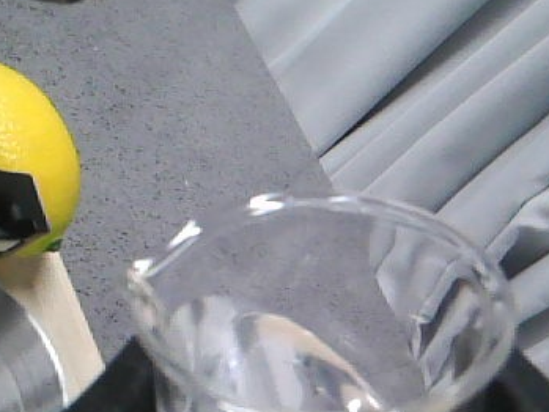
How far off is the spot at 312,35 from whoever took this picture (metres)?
0.698 metres.
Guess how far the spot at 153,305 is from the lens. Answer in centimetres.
Around 10.3 centimetres.
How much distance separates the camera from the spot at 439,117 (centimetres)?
Approximately 61.2 centimetres.
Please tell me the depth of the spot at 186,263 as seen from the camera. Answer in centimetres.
Close to 11.2 centimetres.
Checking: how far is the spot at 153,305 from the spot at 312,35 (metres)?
About 0.621 metres.
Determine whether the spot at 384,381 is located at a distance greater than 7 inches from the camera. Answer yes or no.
No.
